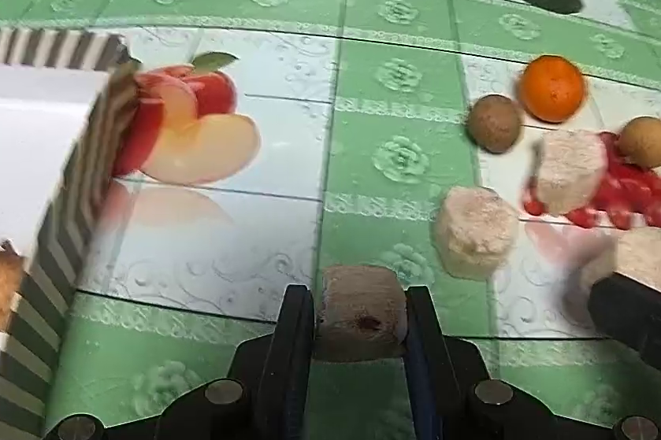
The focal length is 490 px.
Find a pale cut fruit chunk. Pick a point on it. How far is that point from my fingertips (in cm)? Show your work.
Where the fingertips would meet: at (354, 314), depth ≈ 13.1 cm
Pale cut fruit chunk: at (476, 224), depth ≈ 14.8 cm
Ahead = object depth − fingertip depth = 14.8 − 13.1 = 1.7 cm
Right of the fingertips ≈ 3.8 cm
Down from the fingertips ≈ -2.3 cm
Straight-line distance = √(ahead² + right² + down²) = √(1.7² + 3.8² + (-2.3)²) = 4.8 cm
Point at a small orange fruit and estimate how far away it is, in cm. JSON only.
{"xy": [550, 86], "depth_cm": 18.9}
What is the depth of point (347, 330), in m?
0.11
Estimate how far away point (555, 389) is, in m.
0.14
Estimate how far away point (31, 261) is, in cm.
10.4
